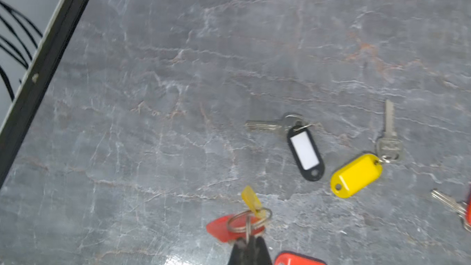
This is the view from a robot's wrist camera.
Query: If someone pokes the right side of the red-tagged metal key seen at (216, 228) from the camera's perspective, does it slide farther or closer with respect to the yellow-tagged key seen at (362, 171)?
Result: Farther
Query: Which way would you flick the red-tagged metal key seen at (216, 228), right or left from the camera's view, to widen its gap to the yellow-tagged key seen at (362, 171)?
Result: Left
